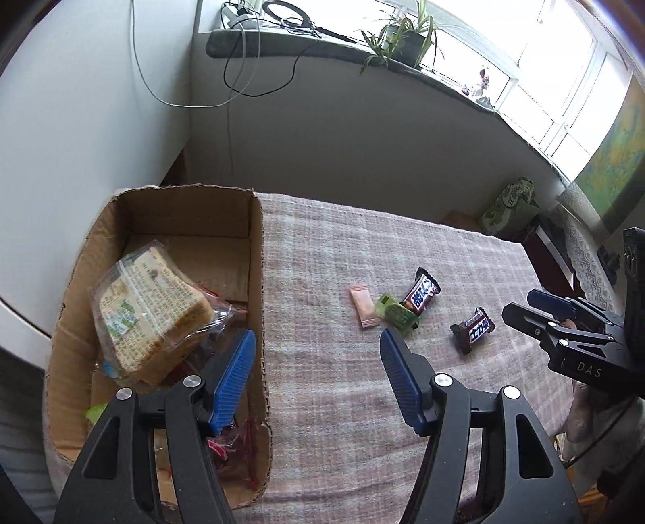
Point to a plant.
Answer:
(407, 36)

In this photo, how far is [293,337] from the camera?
0.22m

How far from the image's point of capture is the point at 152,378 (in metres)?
0.13

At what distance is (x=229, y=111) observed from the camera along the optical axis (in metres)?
0.52

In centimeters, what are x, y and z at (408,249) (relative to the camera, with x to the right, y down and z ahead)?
(12.5, -2.5, 32.3)

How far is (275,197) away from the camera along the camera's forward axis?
318 mm

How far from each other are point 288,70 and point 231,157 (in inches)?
11.55

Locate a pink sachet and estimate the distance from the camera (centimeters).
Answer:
(363, 308), 25.0 centimeters

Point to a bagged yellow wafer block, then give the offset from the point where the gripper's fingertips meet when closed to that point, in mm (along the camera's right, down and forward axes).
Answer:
(153, 310), offset (-110, -6, 8)

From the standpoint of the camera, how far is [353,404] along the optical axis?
195 mm

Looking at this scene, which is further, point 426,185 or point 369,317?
point 426,185

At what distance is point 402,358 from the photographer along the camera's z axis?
0.08 meters

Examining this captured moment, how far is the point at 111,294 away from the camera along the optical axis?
0.486 ft

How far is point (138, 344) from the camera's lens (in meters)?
0.13

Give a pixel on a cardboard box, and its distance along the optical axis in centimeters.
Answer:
(258, 258), 20.0 centimeters

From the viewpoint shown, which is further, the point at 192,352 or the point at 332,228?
the point at 332,228

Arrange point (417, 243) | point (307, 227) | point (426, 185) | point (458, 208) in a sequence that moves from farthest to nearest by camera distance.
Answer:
point (458, 208) > point (426, 185) > point (417, 243) > point (307, 227)

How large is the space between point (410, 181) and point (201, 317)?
2.546ft

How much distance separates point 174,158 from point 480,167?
95.1 centimetres

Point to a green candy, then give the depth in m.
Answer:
(397, 317), 0.250 m

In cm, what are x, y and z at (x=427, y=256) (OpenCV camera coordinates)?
(15.5, -1.5, 32.6)

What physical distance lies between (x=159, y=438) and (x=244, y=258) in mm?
193
